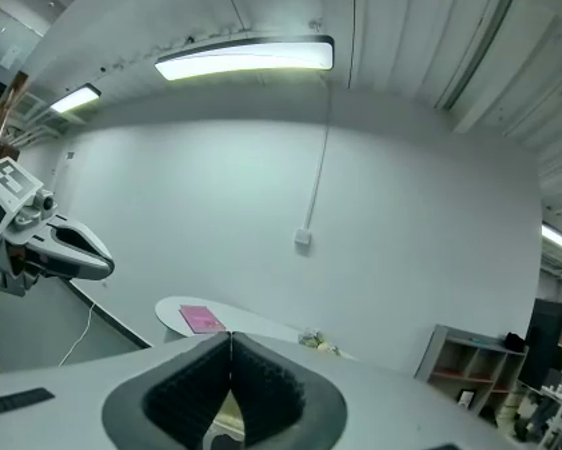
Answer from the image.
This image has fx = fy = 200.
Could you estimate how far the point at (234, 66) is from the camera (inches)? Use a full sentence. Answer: The point at (234, 66) is at a depth of 39.7 in.
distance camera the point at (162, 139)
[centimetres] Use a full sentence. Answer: Measured from the camera, the point at (162, 139) is 156.6 cm away.
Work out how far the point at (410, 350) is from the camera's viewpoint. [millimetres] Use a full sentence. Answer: The distance between the lens and the point at (410, 350) is 1071 mm.
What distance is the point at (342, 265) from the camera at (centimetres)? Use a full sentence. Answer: The estimated depth of the point at (342, 265) from the camera is 122.3 cm.
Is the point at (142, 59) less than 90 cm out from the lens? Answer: No.
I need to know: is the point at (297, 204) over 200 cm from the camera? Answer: No.
